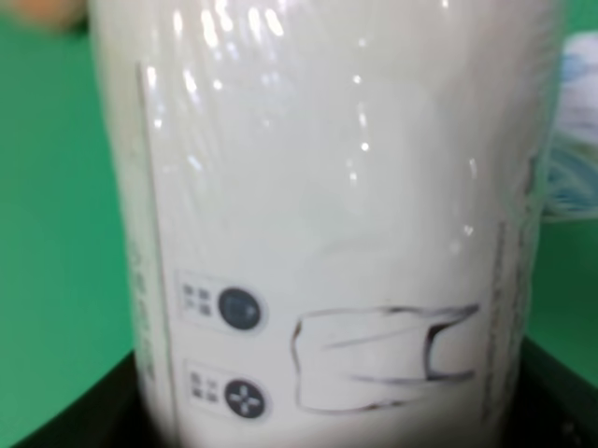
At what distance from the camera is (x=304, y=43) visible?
0.209 feet

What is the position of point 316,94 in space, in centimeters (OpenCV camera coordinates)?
(0.1, -1.5, 6.4)

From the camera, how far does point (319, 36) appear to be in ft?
0.210

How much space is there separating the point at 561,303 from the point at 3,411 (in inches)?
11.59

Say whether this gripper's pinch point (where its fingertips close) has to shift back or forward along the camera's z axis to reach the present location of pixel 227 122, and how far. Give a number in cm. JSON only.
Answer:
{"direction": "back", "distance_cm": 5.8}

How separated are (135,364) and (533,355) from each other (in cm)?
7.4

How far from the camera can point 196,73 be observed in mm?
65

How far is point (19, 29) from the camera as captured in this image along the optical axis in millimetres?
292

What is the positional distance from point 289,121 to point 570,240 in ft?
0.912

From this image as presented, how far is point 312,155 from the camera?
0.218 feet

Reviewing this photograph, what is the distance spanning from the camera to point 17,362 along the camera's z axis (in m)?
0.290

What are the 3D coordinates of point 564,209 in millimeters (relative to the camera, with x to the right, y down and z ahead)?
(129, -9, 284)

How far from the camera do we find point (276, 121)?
0.065 m

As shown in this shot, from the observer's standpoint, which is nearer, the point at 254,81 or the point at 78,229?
the point at 254,81

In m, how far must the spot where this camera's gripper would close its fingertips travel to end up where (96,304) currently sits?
0.202

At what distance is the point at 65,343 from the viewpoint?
292mm

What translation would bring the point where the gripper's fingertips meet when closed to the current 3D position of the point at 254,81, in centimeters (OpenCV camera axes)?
(-0.9, -4.7, -6.0)

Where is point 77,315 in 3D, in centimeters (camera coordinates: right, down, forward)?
(-11.6, 4.5, 29.2)

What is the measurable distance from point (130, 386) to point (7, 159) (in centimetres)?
23.8

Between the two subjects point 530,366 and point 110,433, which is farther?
point 530,366

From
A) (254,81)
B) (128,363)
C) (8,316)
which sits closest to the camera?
(254,81)

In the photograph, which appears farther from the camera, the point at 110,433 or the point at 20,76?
the point at 20,76

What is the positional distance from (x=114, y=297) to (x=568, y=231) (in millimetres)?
240

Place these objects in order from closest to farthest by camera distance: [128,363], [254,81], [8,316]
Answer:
[254,81]
[128,363]
[8,316]

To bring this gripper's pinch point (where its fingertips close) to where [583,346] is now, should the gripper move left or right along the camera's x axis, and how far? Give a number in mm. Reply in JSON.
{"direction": "right", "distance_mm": 146}

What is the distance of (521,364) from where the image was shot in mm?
106
